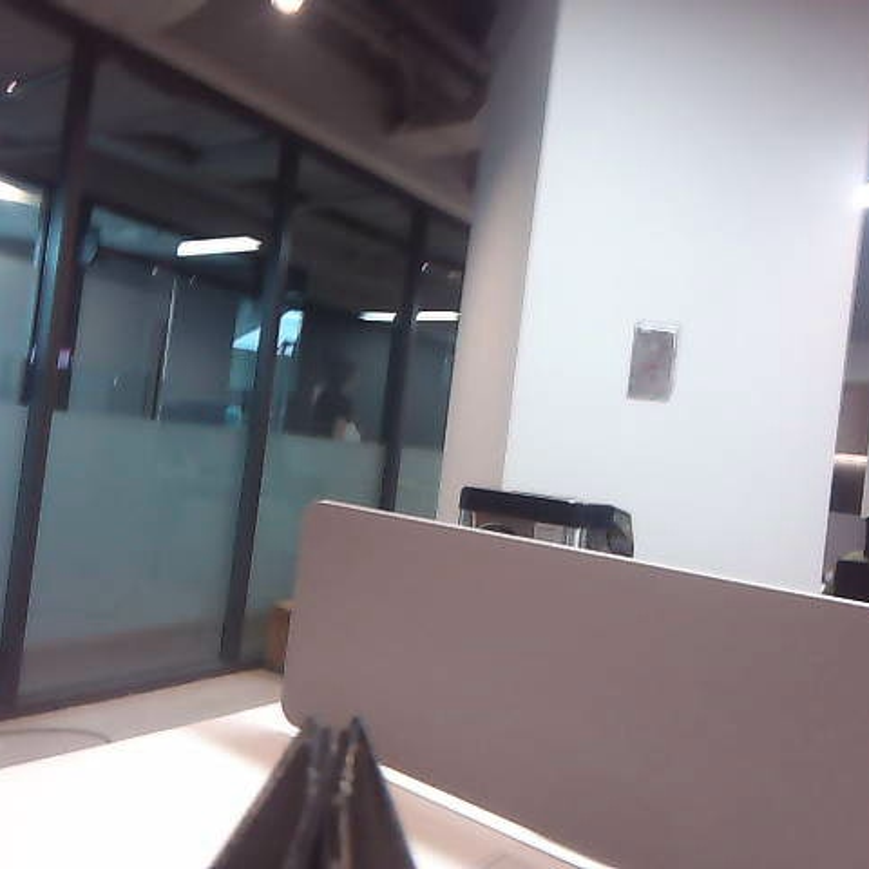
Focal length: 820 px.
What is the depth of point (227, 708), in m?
3.223
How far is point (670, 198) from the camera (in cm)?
245.4
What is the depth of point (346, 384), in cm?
416.7
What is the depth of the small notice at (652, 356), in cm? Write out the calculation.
Real span: about 20.8 cm
Opposite edges: (648, 401), (655, 331)
Apparent span = sqrt((655 - 648)^2 + (401 - 331)^2) = 70 px
Distance from the camera = focal length * real span / apparent span = 820 * 20.8 / 70 = 243.7 cm
